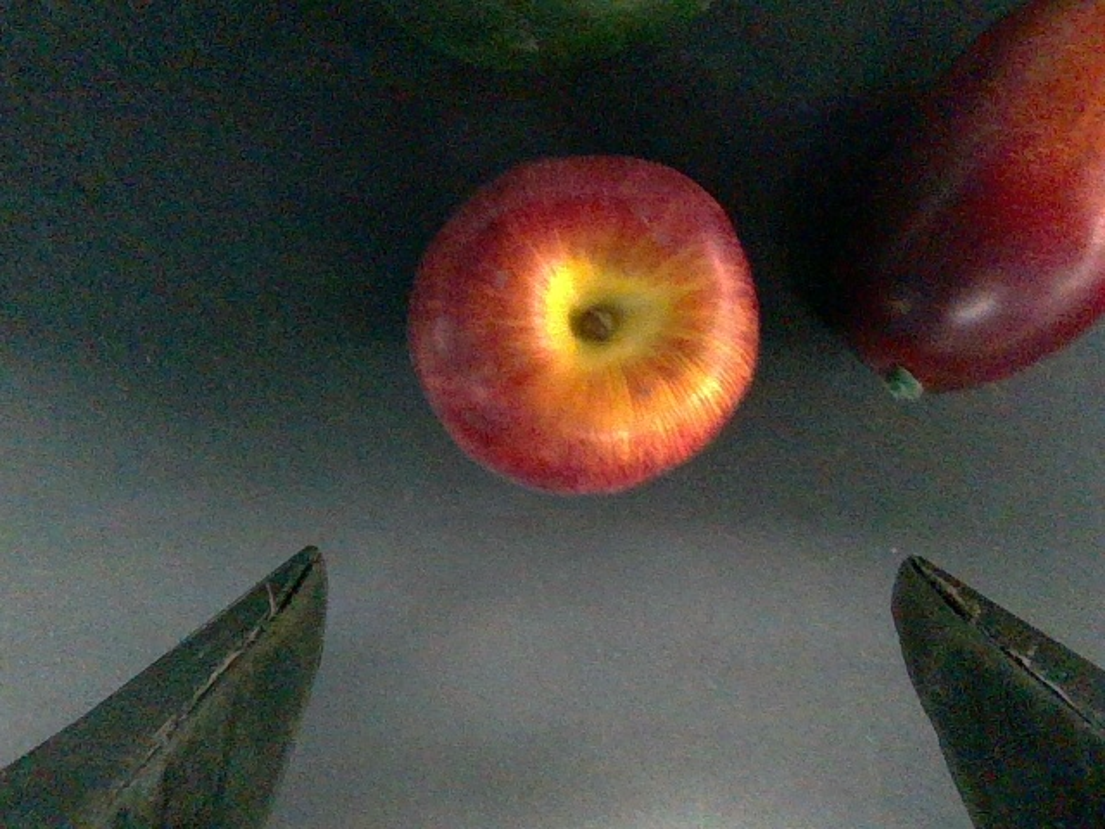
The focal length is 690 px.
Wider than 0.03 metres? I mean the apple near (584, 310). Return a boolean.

true

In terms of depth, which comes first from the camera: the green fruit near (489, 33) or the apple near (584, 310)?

apple

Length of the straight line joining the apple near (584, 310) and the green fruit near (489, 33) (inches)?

3.2

